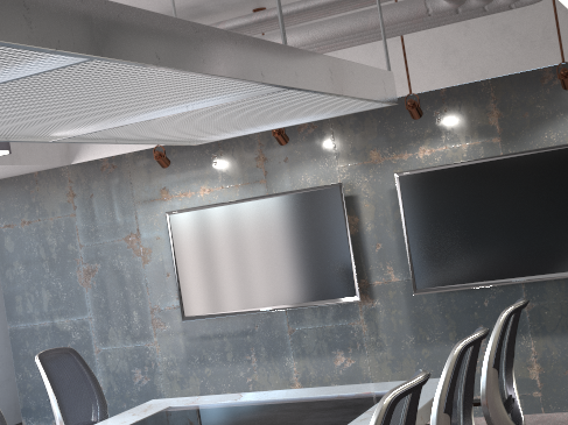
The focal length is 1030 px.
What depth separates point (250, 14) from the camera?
722 cm

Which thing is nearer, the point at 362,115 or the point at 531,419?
the point at 531,419

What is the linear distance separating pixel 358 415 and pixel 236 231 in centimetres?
385

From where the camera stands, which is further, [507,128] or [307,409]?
[507,128]

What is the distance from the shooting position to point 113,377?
9307mm

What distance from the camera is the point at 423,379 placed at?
3.29 meters

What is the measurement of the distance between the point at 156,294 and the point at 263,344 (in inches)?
42.8

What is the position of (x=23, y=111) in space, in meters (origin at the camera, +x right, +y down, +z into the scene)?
(-1.05, -0.41, 4.12)

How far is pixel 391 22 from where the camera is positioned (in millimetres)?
6373

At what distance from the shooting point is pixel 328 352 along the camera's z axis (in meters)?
8.52

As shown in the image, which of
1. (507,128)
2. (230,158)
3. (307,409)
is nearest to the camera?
(307,409)

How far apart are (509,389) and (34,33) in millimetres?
3340

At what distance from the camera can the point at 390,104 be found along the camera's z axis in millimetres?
6097

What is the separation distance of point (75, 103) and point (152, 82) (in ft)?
1.31

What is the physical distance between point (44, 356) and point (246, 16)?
9.09 ft

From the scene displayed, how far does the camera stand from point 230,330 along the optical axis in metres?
8.84

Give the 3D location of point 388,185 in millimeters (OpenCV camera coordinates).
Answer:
(820, -210, 8254)

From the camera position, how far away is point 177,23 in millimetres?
3672

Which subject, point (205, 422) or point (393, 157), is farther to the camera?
point (393, 157)

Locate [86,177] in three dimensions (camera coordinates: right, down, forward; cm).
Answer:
(-179, -32, 931)

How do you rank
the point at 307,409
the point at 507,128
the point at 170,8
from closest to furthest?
the point at 307,409 < the point at 170,8 < the point at 507,128

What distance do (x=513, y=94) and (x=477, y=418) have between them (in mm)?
2466

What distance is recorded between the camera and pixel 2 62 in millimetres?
3066
